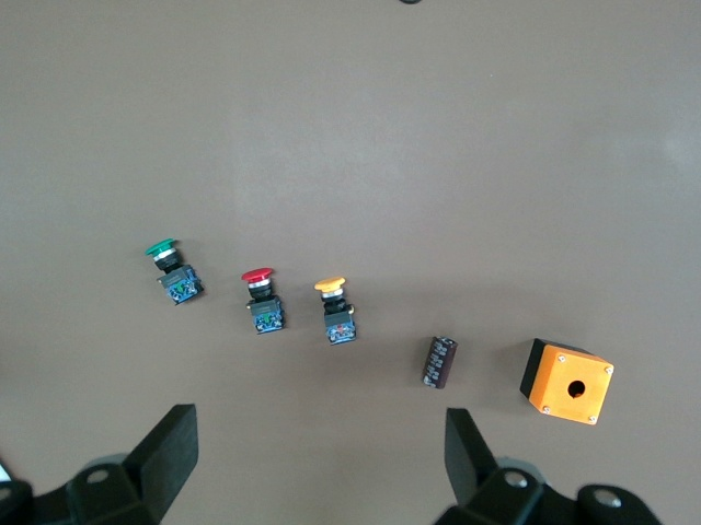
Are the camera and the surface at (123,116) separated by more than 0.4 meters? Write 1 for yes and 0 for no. 1
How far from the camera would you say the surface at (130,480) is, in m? 0.112 meters
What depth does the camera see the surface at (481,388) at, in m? 0.566 meters
